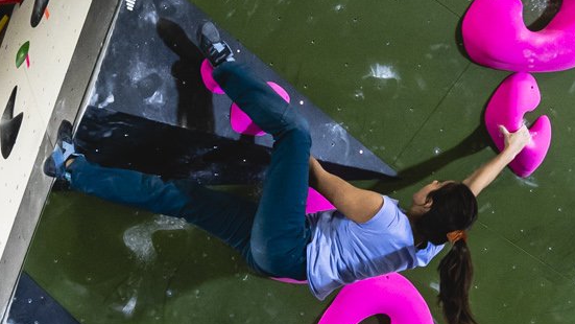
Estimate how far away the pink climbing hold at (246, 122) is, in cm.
296.5
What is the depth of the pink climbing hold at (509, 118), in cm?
309.4
